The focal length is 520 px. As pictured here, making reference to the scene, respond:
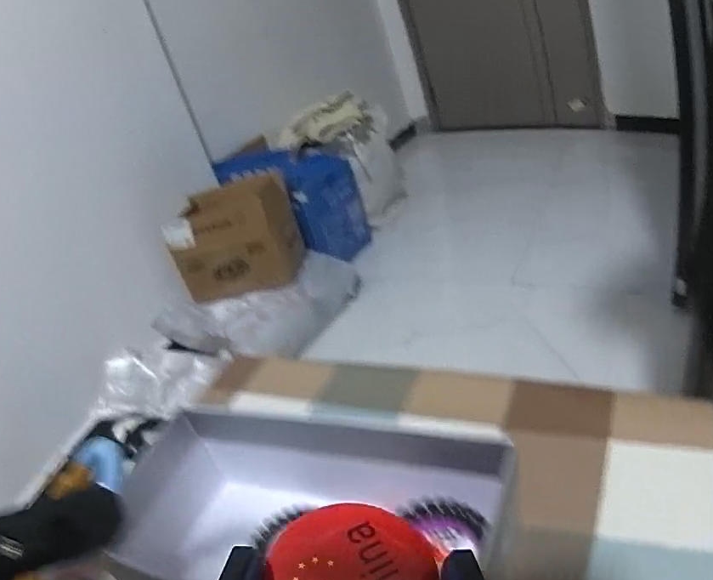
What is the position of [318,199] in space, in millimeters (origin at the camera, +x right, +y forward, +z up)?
(-95, 1325, 233)

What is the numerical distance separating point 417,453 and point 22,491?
1004 millimetres

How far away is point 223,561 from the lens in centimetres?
24.3

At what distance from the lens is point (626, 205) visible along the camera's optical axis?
1438mm

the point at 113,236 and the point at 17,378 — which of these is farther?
the point at 113,236

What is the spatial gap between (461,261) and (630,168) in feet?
2.918

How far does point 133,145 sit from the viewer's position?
1.141m

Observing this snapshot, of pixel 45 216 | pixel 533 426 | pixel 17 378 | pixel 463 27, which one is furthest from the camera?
pixel 463 27

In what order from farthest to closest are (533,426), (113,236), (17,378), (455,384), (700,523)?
(113,236), (17,378), (455,384), (533,426), (700,523)

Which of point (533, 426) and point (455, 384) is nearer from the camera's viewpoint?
point (533, 426)

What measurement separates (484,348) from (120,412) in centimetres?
78.0

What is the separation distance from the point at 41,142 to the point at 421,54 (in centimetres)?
189.2

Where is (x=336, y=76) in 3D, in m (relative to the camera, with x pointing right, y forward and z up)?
(-0.076, 1.940, 0.845)

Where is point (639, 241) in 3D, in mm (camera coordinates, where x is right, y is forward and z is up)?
(732, 1240, 165)

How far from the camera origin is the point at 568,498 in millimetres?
227

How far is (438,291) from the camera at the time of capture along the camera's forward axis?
1.238m

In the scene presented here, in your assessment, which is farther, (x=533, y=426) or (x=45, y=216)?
(x=45, y=216)

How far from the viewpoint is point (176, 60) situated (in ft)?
4.075

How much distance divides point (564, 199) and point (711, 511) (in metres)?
1.492

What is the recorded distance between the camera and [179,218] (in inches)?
48.07

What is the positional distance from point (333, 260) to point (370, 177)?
369mm

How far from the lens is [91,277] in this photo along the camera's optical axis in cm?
104.4

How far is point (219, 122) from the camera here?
139.8cm
